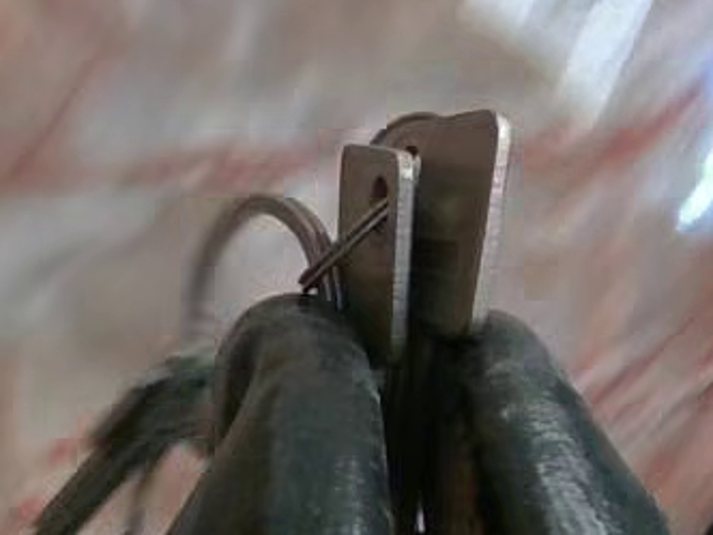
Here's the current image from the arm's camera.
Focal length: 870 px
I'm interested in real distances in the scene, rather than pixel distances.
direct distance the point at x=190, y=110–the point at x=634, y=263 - 296 millimeters
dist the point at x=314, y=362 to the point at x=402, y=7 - 216 millimeters
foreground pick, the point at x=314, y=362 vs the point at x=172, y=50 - The point at x=314, y=362
